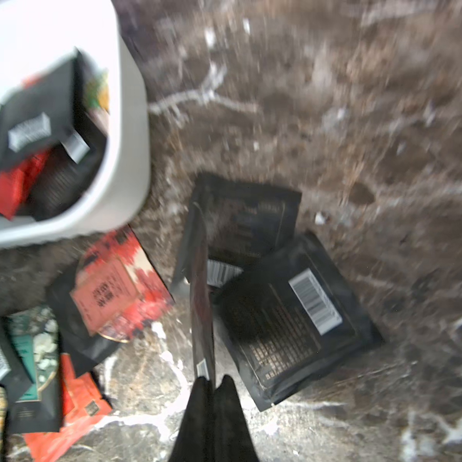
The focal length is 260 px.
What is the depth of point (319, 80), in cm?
18.8
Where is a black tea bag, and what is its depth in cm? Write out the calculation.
Position in the image: (294, 321)
Edges: (230, 353), (347, 284)
Apparent span = √((347 − 230)² + (353 − 284)²) = 136 px
Physical span ≈ 8.8 cm
Distance = focal length × physical span ÷ apparent span = 260 × 8.8 ÷ 136 = 16.8 cm
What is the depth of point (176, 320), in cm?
18.9
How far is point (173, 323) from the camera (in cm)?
19.0
